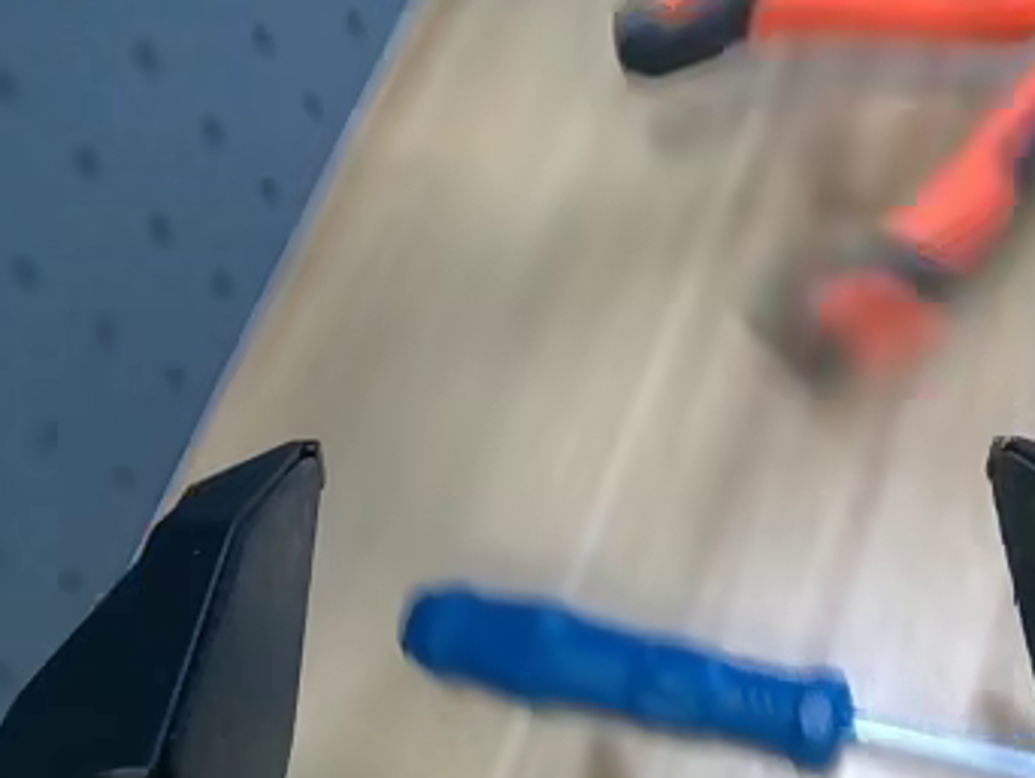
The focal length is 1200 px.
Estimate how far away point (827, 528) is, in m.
0.233
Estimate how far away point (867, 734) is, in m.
0.219
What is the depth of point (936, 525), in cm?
22.8
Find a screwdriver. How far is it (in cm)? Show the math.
Location: (630, 670)
Endpoints: (726, 739), (746, 657)
Size in pixels = √((746 - 726)² + (739 - 657)²) = 84 px
Real size ≈ 1.6 cm
Distance = focal length × real size / size in pixels = 1200 × 1.6 / 84 = 22.9 cm
